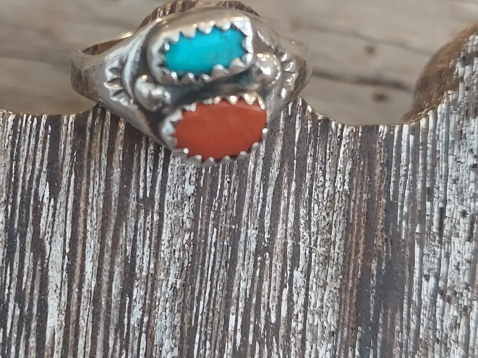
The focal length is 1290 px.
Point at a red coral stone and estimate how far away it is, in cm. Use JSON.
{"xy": [220, 129], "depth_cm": 10.9}
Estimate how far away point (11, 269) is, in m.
0.12
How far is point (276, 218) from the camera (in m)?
0.12
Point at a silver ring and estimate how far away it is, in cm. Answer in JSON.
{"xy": [196, 77], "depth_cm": 10.8}
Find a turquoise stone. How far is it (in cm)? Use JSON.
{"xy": [204, 51], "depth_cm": 10.8}
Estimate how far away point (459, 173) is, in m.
0.12
